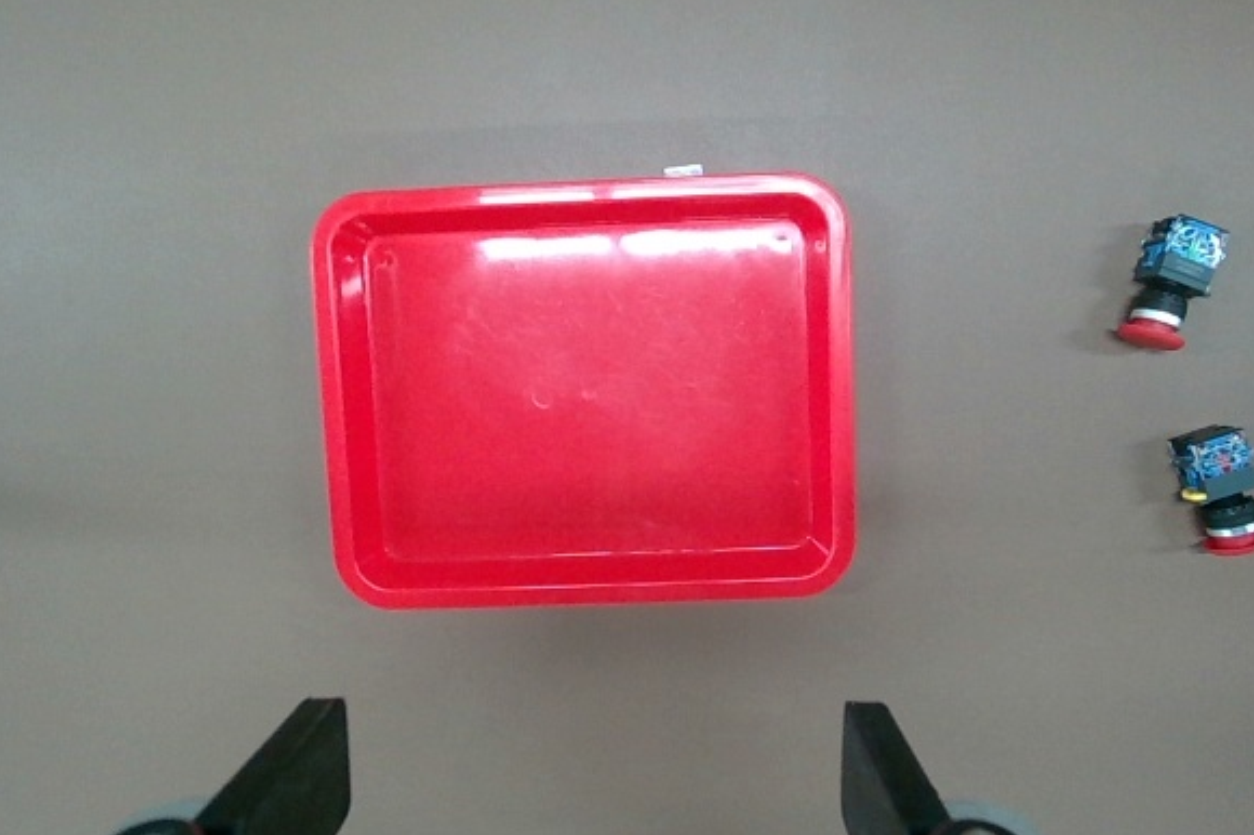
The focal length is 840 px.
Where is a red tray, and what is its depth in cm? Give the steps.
Location: (593, 394)
Edge pixels: (322, 401), (852, 382)
Span in the image = √((852 − 322)² + (401 − 382)²) = 530 px
Real span ≈ 33.6 cm
Depth = focal length × real span ÷ span in the image = 840 × 33.6 ÷ 530 = 53.3 cm
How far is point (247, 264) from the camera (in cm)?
55.8
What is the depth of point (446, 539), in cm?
57.3
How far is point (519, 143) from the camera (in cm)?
54.9
